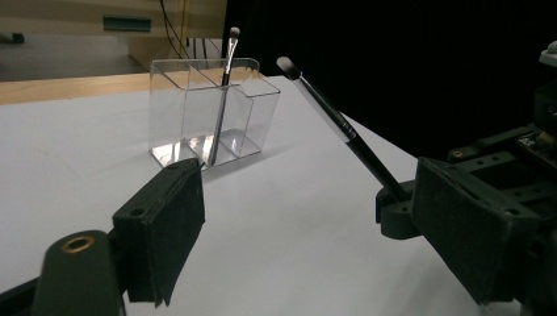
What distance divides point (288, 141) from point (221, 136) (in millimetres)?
137

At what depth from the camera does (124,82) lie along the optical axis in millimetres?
453

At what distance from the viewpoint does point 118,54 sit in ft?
6.121

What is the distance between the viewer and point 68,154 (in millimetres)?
277

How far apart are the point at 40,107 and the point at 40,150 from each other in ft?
0.264

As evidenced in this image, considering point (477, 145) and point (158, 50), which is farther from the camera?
point (158, 50)

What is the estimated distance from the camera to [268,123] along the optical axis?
34.5cm

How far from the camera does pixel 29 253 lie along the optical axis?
7.71 inches

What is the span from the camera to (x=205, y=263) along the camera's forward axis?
22.6 centimetres

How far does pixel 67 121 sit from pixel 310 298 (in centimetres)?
31.3

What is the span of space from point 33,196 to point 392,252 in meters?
0.330

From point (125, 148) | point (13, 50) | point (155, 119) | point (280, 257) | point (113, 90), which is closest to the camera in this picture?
point (280, 257)

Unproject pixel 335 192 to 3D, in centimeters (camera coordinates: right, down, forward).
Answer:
(6.9, 4.3, 34.8)

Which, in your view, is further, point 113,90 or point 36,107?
point 113,90

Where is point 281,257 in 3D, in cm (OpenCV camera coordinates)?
(0.2, 8.8, 25.1)

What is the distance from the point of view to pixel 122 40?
208.2 cm

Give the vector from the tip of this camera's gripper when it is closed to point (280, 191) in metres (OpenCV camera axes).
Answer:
(-0.008, 0.030, 0.208)

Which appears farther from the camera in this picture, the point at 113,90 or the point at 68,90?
the point at 113,90

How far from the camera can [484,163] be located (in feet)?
0.584

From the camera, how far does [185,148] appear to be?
273 millimetres

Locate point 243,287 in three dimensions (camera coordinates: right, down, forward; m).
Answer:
(-0.027, 0.100, 0.219)

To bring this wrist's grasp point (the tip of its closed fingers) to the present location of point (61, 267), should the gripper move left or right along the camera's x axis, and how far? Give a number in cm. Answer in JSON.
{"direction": "left", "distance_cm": 5.2}

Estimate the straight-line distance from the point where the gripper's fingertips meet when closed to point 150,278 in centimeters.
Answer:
6.5

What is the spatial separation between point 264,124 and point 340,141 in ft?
0.546

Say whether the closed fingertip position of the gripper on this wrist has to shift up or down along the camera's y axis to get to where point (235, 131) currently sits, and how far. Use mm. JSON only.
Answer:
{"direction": "up", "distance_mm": 36}

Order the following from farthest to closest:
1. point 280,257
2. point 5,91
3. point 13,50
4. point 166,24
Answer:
1. point 13,50
2. point 166,24
3. point 5,91
4. point 280,257

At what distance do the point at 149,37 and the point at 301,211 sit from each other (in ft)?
5.791
